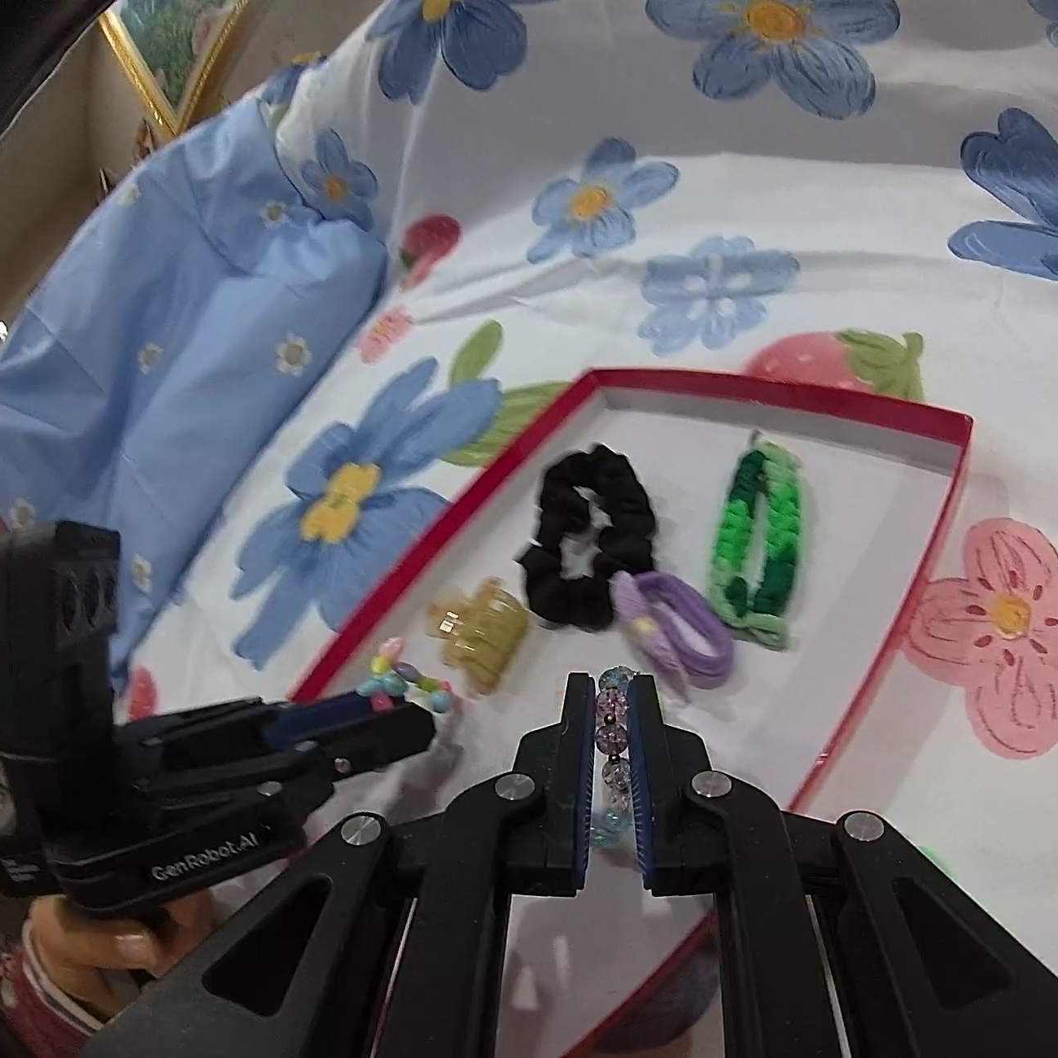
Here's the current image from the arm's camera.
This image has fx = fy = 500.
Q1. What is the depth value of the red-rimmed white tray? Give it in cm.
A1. 17.7 centimeters

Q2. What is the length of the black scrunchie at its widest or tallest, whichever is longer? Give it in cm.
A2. 7.8 centimeters

